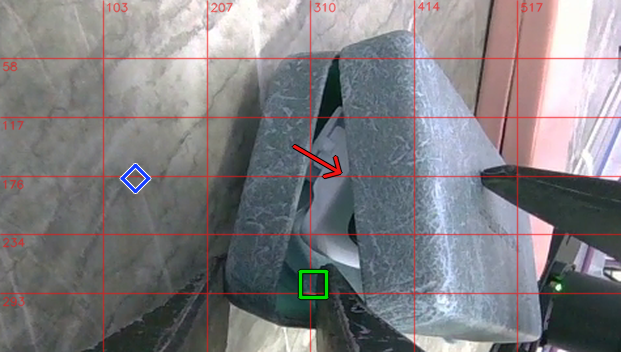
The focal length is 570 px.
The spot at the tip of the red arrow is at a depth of 130 mm.
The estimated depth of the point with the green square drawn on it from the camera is 131 mm.
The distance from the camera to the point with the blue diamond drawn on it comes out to 124 mm.
